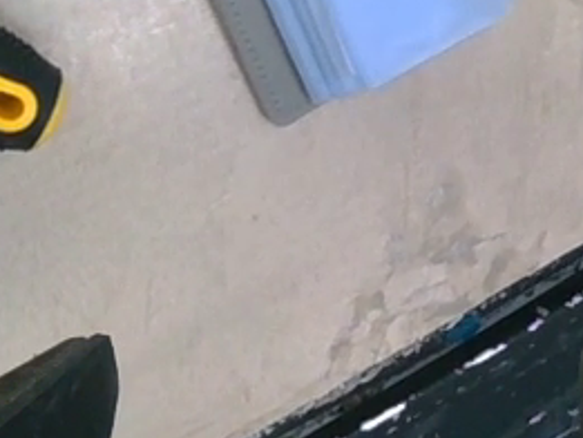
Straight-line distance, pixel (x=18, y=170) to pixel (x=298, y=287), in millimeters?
99 mm.
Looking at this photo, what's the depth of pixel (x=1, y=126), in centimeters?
22.4 cm.
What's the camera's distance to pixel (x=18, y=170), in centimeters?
26.1 cm.
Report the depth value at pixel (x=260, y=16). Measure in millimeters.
263 mm.
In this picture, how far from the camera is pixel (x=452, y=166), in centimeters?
32.0 cm.
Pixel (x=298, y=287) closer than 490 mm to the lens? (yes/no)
Yes.
